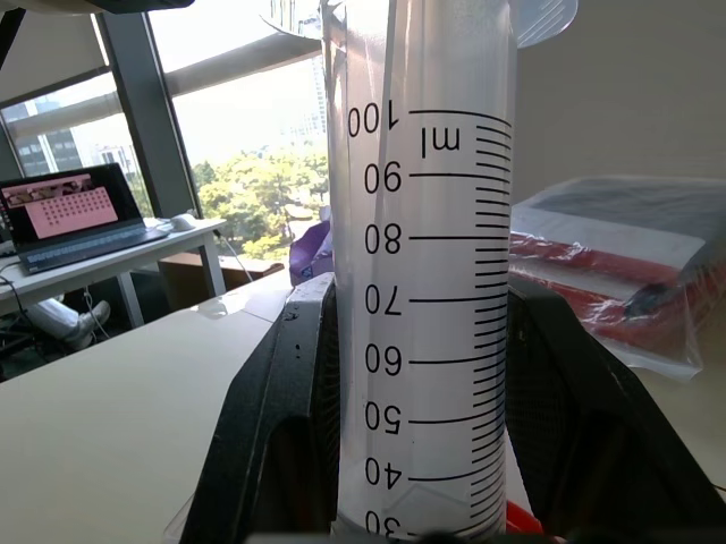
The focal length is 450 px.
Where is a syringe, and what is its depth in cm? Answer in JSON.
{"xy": [425, 285], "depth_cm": 7.0}
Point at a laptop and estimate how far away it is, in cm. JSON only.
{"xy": [79, 217], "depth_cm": 115.3}
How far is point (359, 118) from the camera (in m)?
0.07
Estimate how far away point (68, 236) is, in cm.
112.4
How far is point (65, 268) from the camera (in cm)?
99.7
